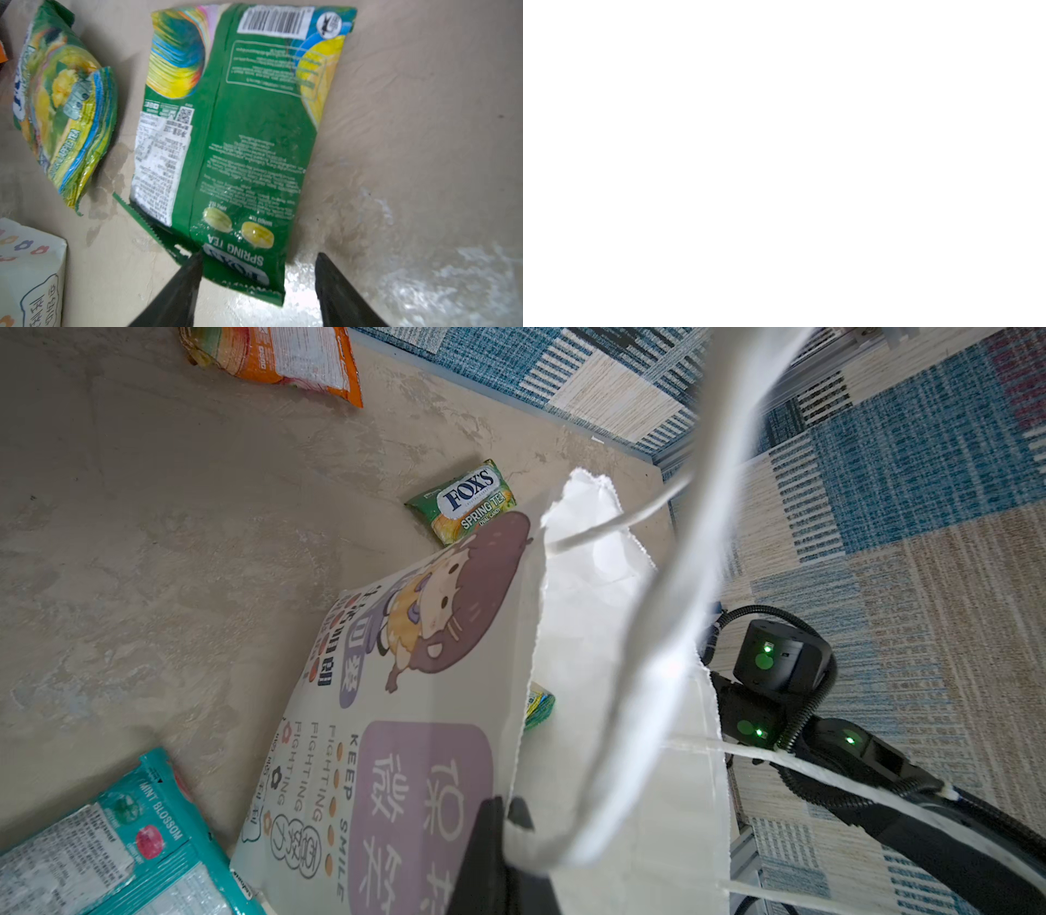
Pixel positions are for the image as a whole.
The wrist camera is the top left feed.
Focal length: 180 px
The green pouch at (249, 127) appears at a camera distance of 10 centimetres.
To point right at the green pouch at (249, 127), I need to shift 0 centimetres to the left and 6 centimetres up.
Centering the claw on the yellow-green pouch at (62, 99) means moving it 15 centimetres to the left and 6 centimetres up.
